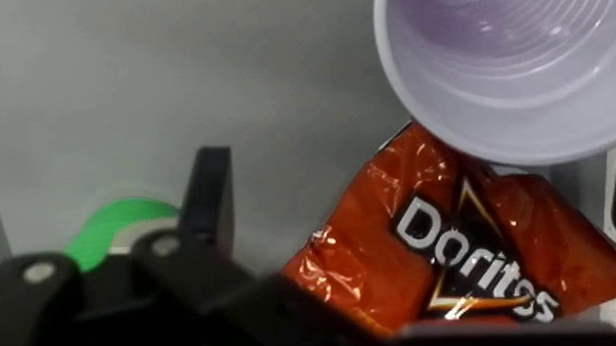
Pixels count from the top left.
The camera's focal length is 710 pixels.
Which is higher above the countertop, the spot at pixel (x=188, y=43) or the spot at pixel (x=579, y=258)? the spot at pixel (x=579, y=258)
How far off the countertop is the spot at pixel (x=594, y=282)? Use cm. ~5.0 cm
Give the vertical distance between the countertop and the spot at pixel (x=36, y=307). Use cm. ~22.1 cm
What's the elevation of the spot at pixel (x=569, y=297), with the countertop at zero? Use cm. ~5.0 cm
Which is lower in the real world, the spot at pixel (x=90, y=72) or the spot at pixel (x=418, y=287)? the spot at pixel (x=90, y=72)
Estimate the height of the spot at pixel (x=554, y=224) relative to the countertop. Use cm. ~4.2 cm
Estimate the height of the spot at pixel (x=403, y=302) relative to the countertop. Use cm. ~4.9 cm
